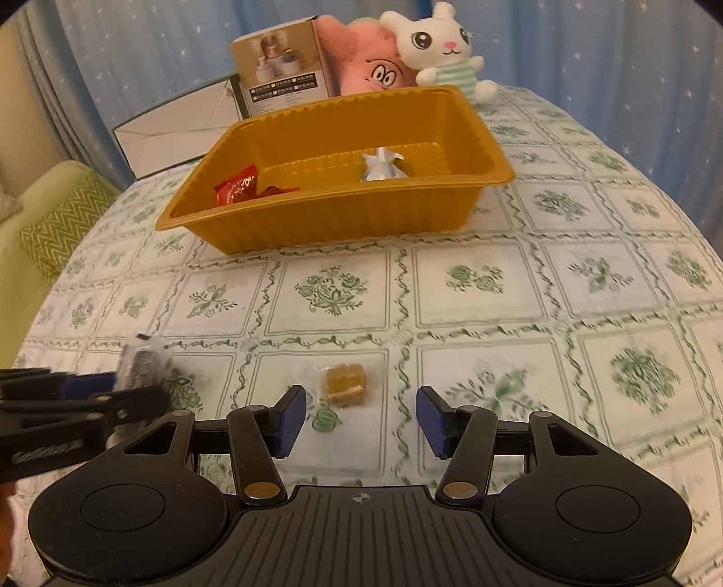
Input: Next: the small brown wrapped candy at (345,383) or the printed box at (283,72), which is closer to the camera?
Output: The small brown wrapped candy.
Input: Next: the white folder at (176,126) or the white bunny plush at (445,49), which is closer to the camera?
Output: The white bunny plush.
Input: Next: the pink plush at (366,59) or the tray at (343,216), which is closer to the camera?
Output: The tray.
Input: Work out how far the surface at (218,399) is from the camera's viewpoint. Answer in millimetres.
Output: Roughly 192 millimetres.
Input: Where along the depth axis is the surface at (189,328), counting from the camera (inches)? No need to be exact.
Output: Roughly 9 inches.
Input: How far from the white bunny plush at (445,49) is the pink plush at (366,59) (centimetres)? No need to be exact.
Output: Roughly 12 centimetres.
